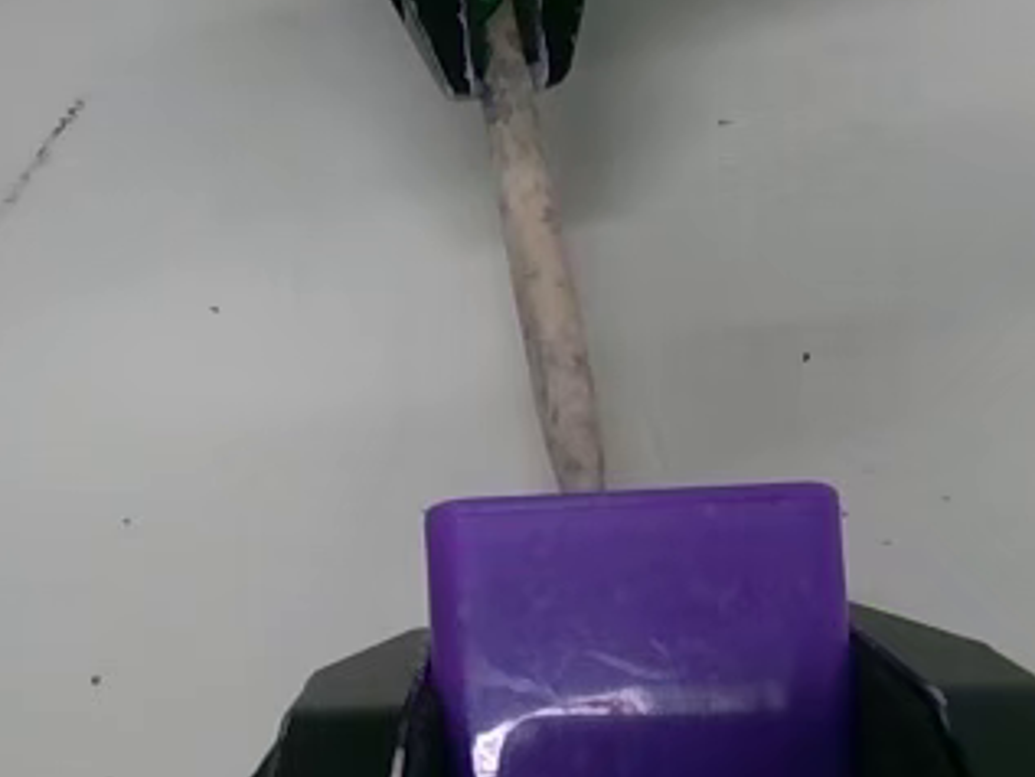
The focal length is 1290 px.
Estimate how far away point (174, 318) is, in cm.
12.5
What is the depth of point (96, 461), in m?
0.120
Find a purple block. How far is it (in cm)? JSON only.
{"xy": [635, 648], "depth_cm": 8.4}
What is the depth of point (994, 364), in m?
0.119
